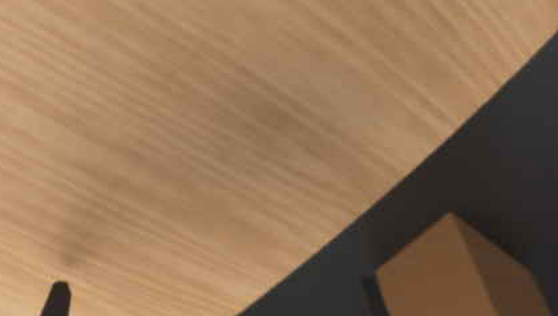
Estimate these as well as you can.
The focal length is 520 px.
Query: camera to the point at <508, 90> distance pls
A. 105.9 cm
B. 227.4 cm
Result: A. 105.9 cm
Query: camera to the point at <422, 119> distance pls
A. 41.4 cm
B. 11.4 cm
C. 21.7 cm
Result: B. 11.4 cm
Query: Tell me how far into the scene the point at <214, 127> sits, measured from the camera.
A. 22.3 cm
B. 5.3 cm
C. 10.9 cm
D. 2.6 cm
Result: C. 10.9 cm
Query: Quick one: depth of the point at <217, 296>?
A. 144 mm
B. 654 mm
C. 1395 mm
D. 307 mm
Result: A. 144 mm
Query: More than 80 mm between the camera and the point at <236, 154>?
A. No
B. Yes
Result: B. Yes
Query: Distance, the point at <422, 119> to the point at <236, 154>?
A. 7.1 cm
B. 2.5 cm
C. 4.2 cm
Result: C. 4.2 cm
